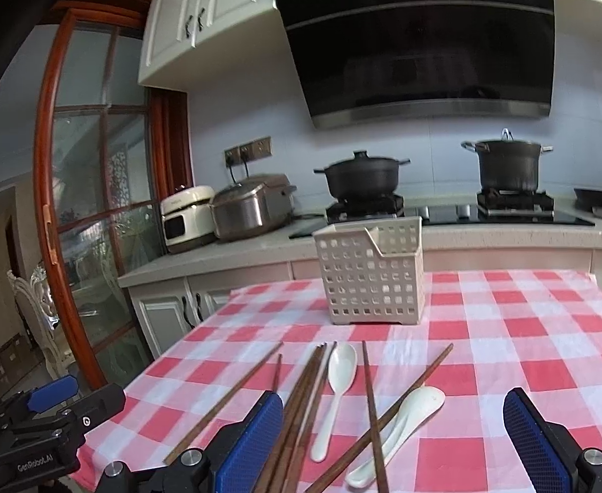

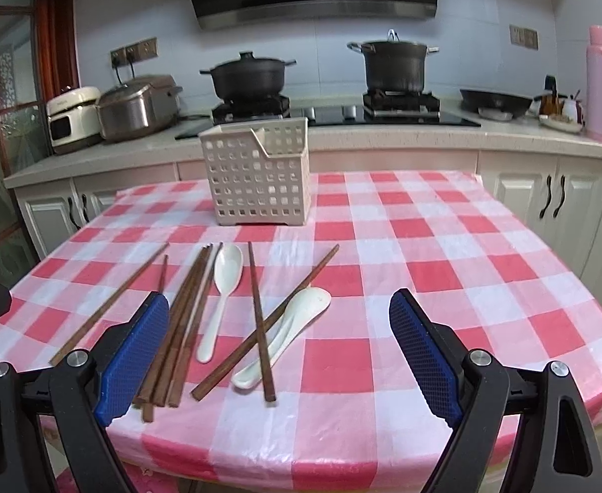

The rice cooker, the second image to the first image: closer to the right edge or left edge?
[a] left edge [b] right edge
[b]
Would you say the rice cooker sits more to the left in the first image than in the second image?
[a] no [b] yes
[a]
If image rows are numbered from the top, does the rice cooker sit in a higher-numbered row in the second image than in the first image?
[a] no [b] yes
[a]
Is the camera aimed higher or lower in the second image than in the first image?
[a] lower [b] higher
[a]
